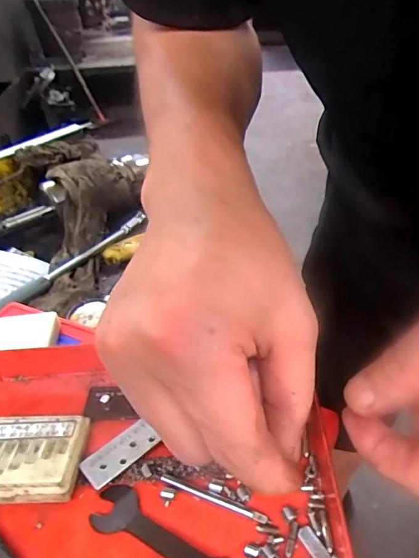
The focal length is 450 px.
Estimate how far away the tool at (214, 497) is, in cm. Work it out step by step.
Edges: (159, 476), (270, 522)
True size across the line of sight ≈ 5.4 cm
Size in pixels = sqrt((270 - 159)^2 + (522 - 476)^2) = 120 px
Depth = focal length * true size / size in pixels = 450 * 5.4 / 120 = 20.2 cm
